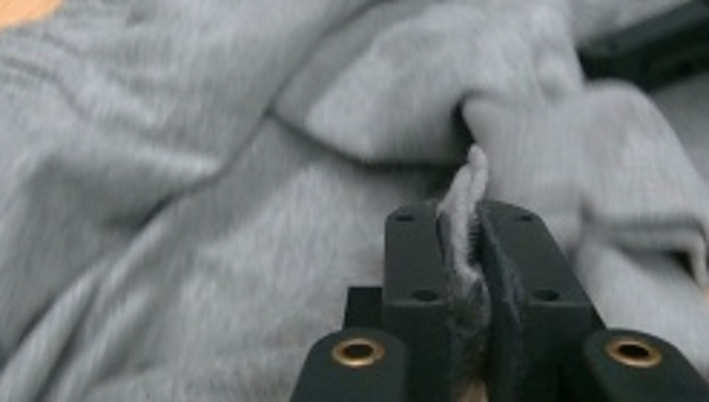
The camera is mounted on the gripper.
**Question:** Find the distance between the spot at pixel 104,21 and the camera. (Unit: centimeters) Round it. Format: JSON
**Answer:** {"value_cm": 20}

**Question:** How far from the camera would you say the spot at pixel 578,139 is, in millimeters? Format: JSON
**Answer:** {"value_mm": 161}

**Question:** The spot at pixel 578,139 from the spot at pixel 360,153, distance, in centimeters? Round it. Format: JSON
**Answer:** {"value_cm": 6}

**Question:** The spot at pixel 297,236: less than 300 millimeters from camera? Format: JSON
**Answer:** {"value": true}

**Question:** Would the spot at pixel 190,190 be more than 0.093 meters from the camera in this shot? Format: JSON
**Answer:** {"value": true}

